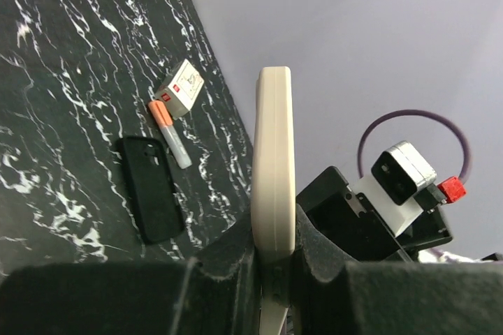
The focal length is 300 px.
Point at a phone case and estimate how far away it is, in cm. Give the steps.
Position in the image: (153, 194)
Edges: (138, 137), (163, 240)
Apparent size = √((163 - 138)² + (240 - 137)²) = 106 px
Real size ≈ 15.3 cm
Distance from the camera = focal length × real size / apparent size = 300 × 15.3 / 106 = 43.3 cm
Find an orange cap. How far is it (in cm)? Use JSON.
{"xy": [161, 114], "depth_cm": 47.8}
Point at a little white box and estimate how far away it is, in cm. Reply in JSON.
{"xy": [181, 85], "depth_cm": 52.0}
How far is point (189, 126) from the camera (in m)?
0.561
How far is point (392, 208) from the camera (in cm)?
26.2
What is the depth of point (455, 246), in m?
0.712
